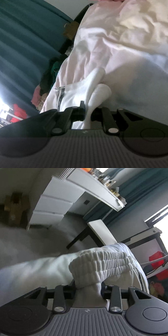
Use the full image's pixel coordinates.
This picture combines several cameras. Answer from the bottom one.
the spot at pixel (23, 267) range from camera: 16.5 cm.
measured depth of the spot at pixel (122, 247): 48.2 cm.
viewer distance to the spot at pixel (159, 212): 119.9 cm.
the red bag at pixel (160, 263) depth estimate: 84.8 cm.
depth gap the spot at pixel (138, 193) vs the spot at pixel (31, 203): 46.6 cm.
viewer distance to the white desk at pixel (99, 187): 84.3 cm.
depth of the spot at pixel (150, 287): 106.3 cm.
